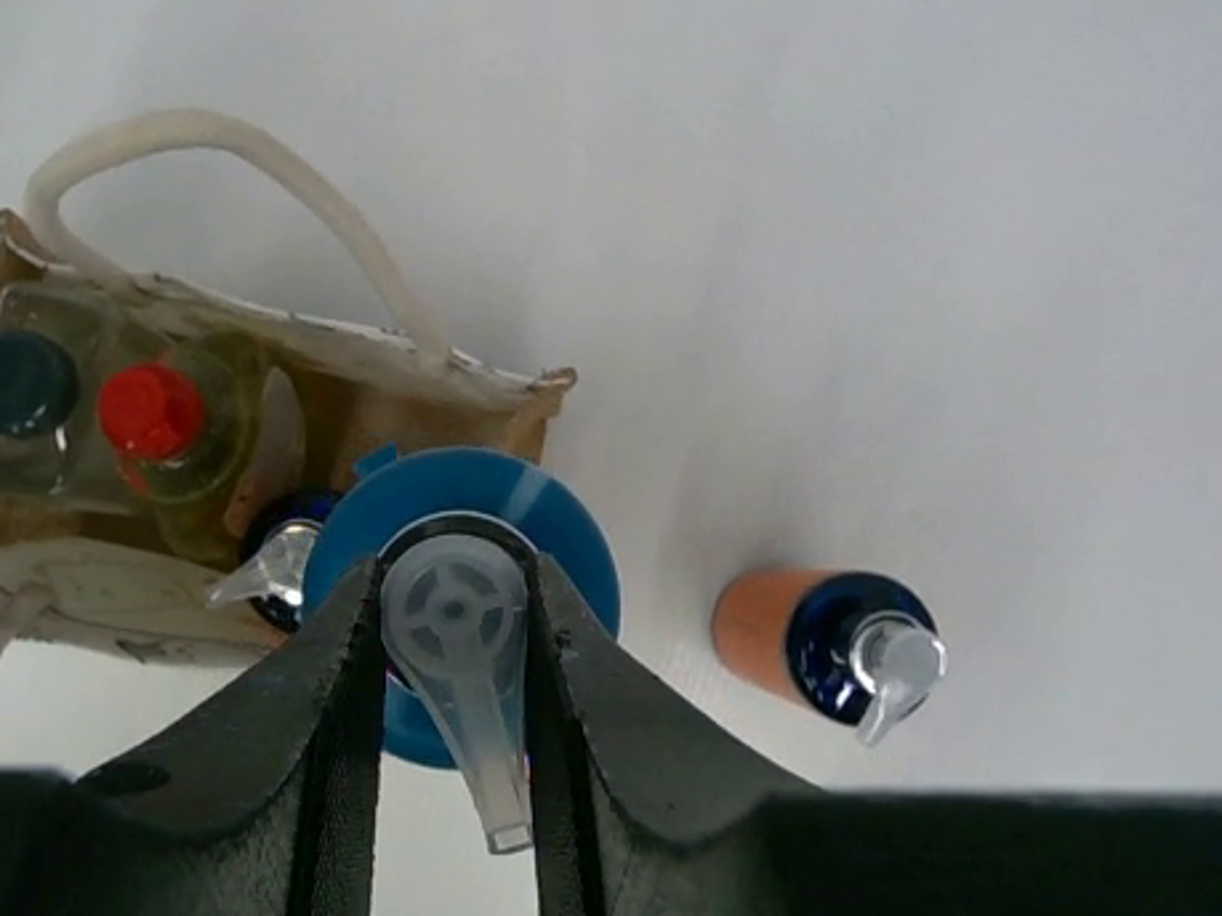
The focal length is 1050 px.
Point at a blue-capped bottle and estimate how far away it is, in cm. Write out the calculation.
Pixel: (845, 643)
Opposite edges: (797, 701), (865, 574)
Span in pixels = sqrt((865 - 797)**2 + (701 - 574)**2) = 144 px
Real span ~ 5.2 cm
Distance = focal length * real span / span in pixels = 1050 * 5.2 / 144 = 37.9 cm
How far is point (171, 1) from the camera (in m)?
0.545
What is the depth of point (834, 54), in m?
0.544
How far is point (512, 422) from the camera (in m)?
0.386
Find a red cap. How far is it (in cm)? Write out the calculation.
Pixel: (153, 414)
Opposite edges: (99, 412), (206, 412)
Span in pixels = 206 - 99 = 107 px
Real span ~ 3.3 cm
Distance = focal length * real span / span in pixels = 1050 * 3.3 / 107 = 32.4 cm
